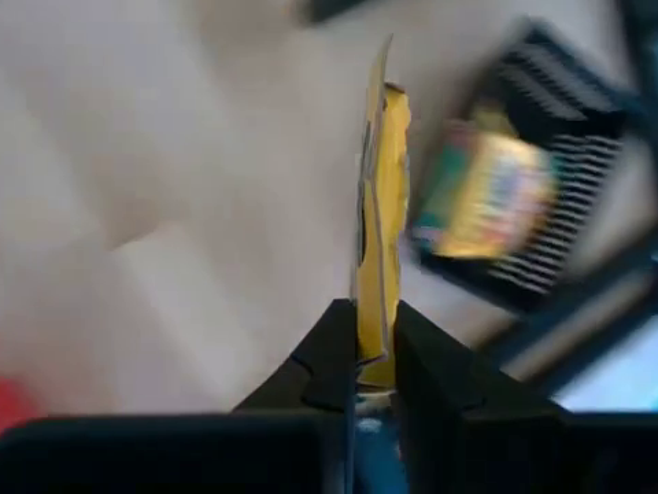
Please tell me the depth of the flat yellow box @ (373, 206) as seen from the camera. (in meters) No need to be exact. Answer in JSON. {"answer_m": 0.10}
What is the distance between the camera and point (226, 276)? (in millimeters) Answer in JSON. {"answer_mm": 272}
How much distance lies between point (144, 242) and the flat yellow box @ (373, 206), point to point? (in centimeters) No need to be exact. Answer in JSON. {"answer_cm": 19}
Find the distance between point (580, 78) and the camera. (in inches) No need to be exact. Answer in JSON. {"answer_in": 11}
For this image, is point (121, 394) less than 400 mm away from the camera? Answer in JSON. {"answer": true}
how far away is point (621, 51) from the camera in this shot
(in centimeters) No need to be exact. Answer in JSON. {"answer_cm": 34}
